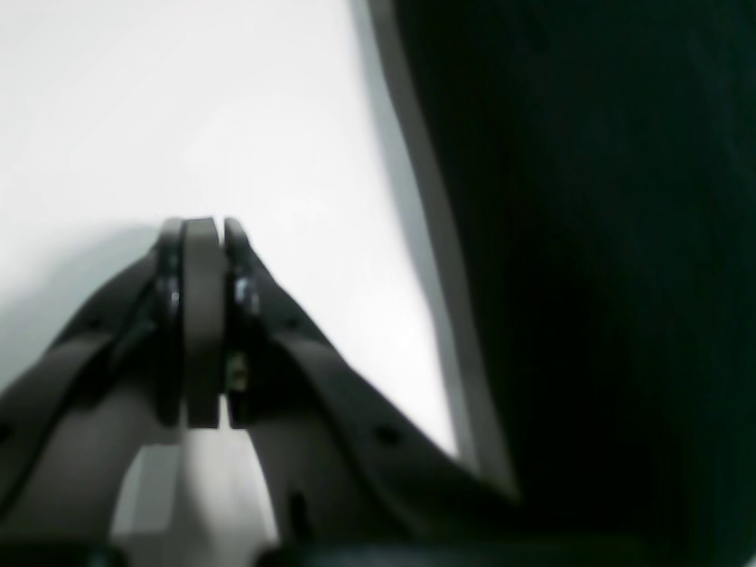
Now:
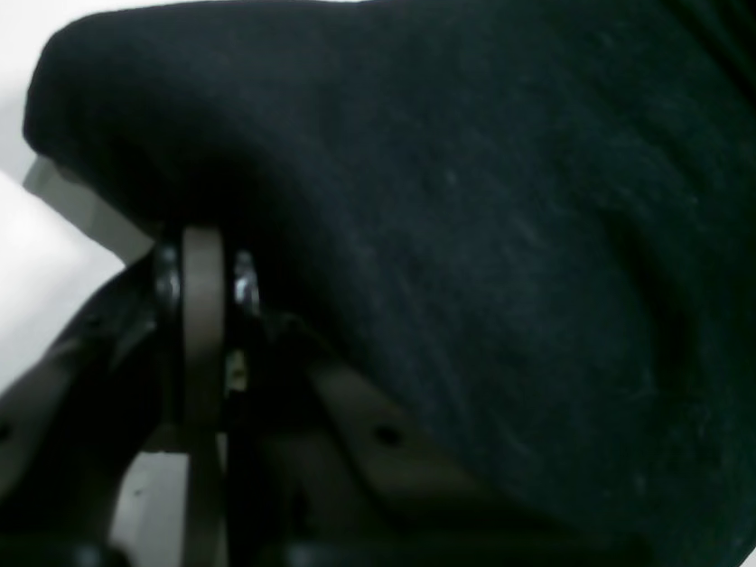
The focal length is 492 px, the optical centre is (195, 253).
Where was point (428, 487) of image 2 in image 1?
on the gripper
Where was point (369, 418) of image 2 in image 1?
on the gripper
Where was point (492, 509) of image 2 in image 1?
on the gripper
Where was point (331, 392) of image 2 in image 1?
on the gripper
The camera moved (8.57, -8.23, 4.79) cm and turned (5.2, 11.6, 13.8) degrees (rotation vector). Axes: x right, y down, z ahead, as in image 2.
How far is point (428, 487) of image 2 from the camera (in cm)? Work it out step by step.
Same point in image 1: it moves with the camera, so can't triangulate
Estimated depth ≈ 5.6 cm
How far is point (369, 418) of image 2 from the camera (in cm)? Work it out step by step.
Same point in image 1: it moves with the camera, so can't triangulate
Estimated depth ≈ 6.7 cm
